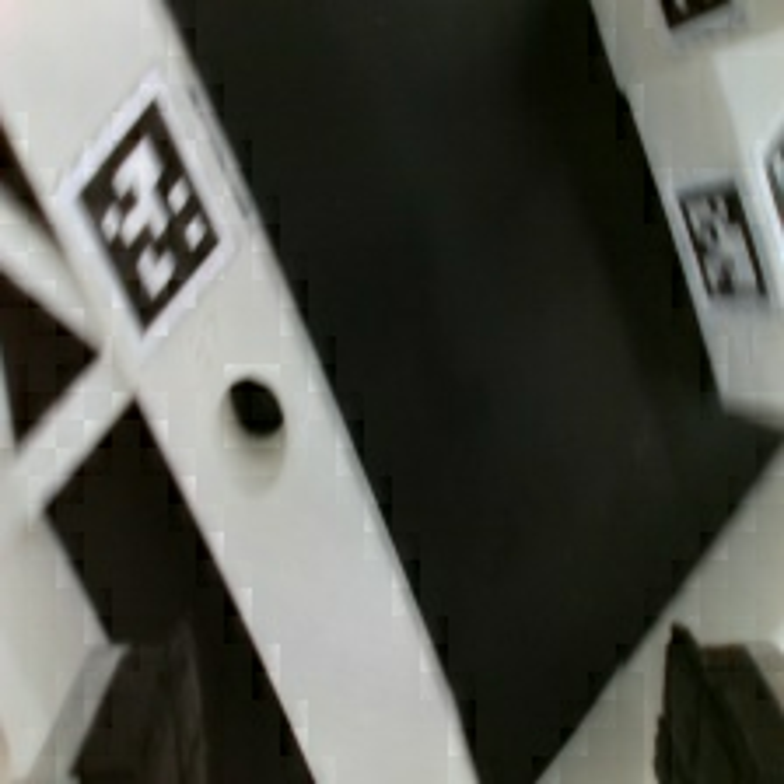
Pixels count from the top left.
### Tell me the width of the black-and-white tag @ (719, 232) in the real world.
16 millimetres

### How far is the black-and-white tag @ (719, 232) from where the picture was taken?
147 millimetres

